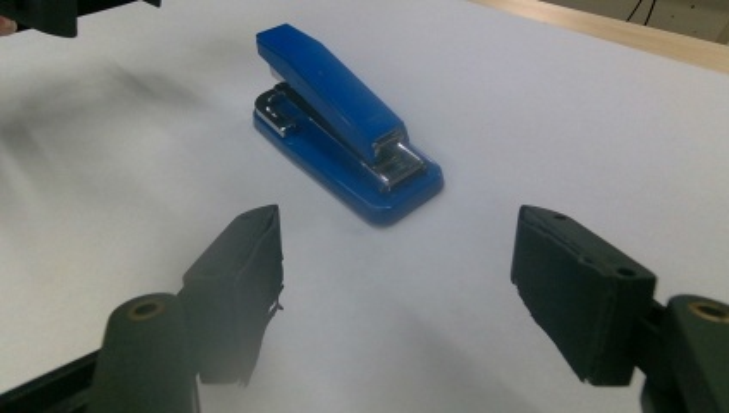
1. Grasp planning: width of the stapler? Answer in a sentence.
The width across the stapler works out to 5.7 cm.
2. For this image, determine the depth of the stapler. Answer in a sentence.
Judging by eye, the stapler is 18.1 cm from the camera.
